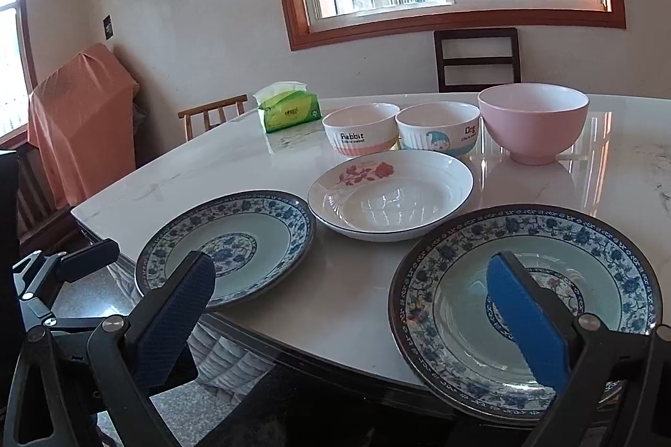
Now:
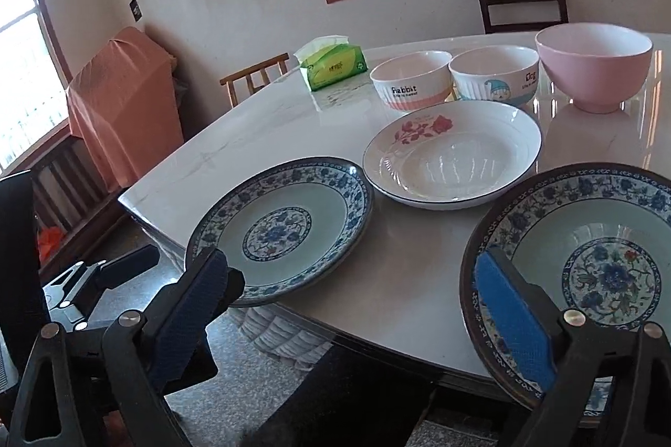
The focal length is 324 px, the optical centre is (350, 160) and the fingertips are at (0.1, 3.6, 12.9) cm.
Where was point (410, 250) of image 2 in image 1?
[344, 275]
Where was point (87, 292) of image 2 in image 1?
[48, 284]
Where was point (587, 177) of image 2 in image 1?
[514, 217]
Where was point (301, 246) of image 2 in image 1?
[245, 267]
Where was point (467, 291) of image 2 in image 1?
[394, 307]
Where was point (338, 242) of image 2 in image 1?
[280, 264]
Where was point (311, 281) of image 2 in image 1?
[252, 295]
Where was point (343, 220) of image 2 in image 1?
[286, 246]
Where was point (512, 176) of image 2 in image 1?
[442, 214]
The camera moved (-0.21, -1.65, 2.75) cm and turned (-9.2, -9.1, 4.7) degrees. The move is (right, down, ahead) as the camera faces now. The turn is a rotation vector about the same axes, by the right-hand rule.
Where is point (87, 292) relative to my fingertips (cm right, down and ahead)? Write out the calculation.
Same point in image 1: (48, 284)
Lens distortion: too large to triangulate
Depth by eye ≈ 14.1 cm
Right of the camera ≈ -16.7 cm
Down from the camera ≈ 8.4 cm
Offset = (right, down, depth) - fingertips = (-16.7, 8.4, 14.1) - (0.1, 3.6, 12.9) = (-16.8, 4.8, 1.2) cm
Between the fingers? no
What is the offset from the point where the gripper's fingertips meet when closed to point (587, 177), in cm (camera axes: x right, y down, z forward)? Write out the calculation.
Same point in image 1: (514, 217)
Lens distortion: too large to triangulate
Depth by eye ≈ 19.8 cm
Right of the camera ≈ 18.1 cm
Down from the camera ≈ 1.3 cm
Offset = (right, down, depth) - fingertips = (18.1, 1.3, 19.8) - (0.1, 3.6, 12.9) = (18.0, -2.3, 6.9) cm
Between the fingers? no
